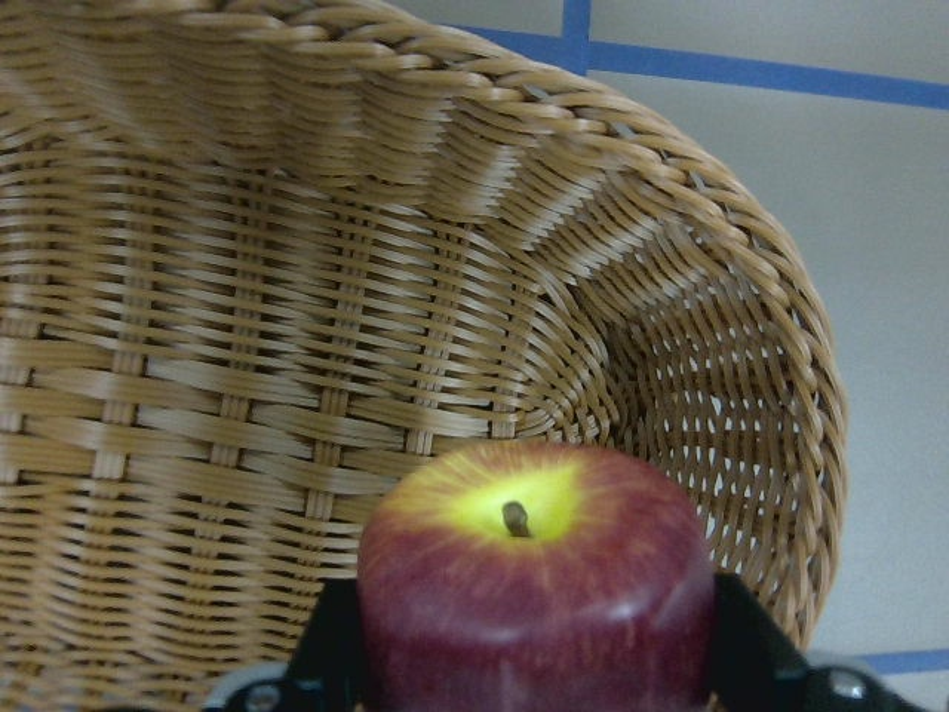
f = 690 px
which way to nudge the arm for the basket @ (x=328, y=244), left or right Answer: Left
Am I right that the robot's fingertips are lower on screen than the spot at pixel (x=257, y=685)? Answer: No
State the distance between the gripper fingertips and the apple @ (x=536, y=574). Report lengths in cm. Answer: 4.2cm
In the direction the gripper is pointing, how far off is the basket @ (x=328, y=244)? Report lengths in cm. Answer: 7.5cm
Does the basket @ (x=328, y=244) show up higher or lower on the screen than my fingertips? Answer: Higher
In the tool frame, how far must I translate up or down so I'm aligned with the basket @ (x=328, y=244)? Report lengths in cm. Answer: 8.8cm up
